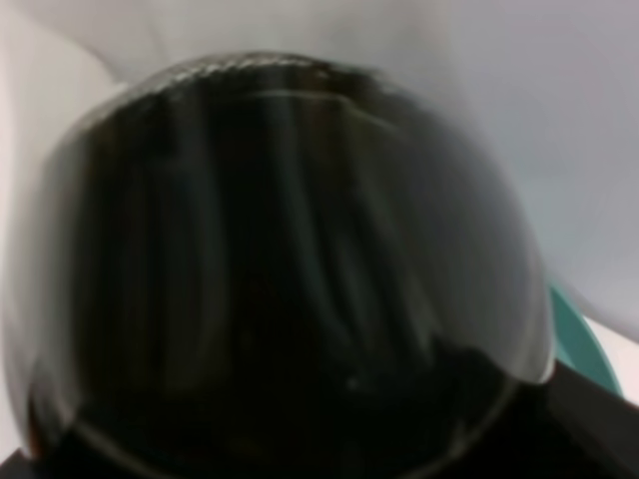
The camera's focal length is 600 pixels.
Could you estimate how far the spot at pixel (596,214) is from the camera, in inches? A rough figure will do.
11 in

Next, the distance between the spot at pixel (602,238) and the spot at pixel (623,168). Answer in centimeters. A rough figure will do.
4 cm

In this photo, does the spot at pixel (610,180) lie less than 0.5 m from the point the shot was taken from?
yes

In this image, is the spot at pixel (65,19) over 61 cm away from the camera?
no

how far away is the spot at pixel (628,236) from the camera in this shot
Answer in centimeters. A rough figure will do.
27 cm

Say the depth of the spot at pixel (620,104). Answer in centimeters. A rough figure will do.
28 cm

